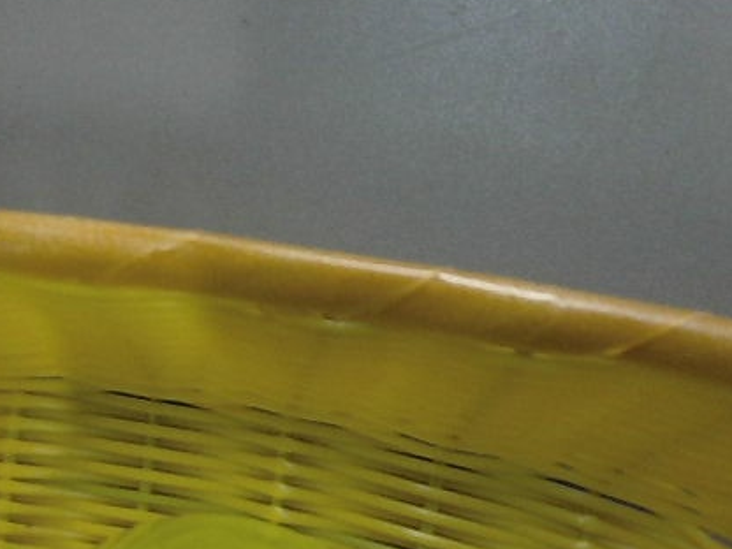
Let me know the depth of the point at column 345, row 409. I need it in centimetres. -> It's 18.6 centimetres away.
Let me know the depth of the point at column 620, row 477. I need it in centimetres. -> It's 19.0 centimetres away.
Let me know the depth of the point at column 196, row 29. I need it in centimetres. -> It's 22.1 centimetres away.
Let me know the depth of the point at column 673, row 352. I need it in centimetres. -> It's 14.0 centimetres away.
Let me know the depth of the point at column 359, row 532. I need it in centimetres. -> It's 19.6 centimetres away.
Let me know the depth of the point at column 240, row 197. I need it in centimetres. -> It's 21.6 centimetres away.
